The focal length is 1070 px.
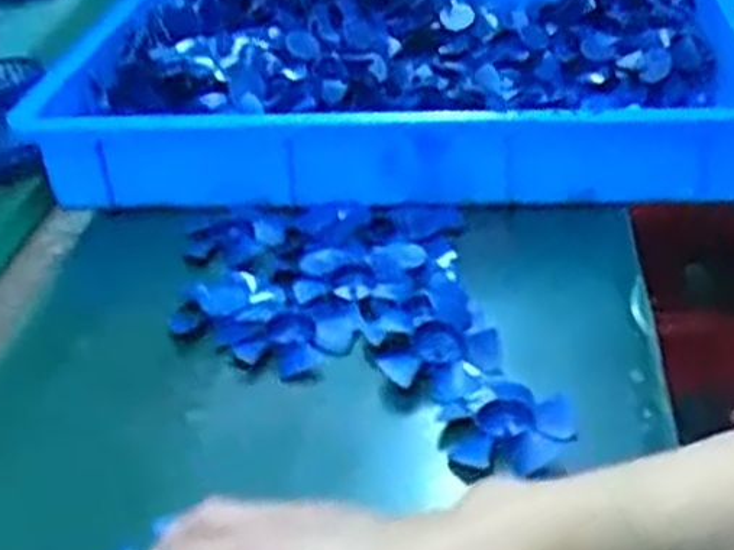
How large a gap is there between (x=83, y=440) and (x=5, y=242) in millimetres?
355

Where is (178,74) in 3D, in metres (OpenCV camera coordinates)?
(-0.155, -0.166, 0.891)

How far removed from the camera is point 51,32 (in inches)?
49.45

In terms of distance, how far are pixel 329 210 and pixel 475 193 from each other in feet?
0.351

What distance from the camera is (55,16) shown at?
1.298 metres

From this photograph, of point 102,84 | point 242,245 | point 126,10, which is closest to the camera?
point 242,245

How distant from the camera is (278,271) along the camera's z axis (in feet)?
2.369

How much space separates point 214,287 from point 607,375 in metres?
0.260

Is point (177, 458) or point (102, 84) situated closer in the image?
point (177, 458)

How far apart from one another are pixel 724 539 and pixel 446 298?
272 millimetres

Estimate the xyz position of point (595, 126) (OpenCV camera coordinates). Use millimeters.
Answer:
(159, -103, 730)

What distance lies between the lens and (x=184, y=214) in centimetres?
80.7

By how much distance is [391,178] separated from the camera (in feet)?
2.537

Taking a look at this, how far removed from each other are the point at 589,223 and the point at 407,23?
280 mm

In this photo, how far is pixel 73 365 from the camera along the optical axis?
0.659 m

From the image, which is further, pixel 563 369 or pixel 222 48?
pixel 222 48

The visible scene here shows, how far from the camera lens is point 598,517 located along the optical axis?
0.421 m

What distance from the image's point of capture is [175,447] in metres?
0.589

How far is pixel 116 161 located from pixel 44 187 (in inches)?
6.32

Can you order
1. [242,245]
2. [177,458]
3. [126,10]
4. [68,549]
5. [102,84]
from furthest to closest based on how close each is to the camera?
[126,10], [102,84], [242,245], [177,458], [68,549]

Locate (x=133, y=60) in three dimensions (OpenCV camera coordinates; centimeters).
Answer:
(-19.0, -17.6, 88.1)

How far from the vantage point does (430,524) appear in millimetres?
427
